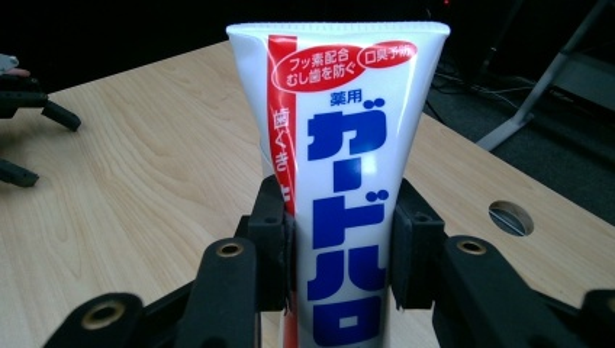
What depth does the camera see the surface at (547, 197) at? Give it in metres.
0.390 m

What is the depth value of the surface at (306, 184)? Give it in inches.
3.1 in

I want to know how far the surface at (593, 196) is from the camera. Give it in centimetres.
130.1 cm

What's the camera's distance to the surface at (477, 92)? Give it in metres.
1.727 m

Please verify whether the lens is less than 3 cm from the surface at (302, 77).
no

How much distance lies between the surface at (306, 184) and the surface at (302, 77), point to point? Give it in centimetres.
2.5 cm

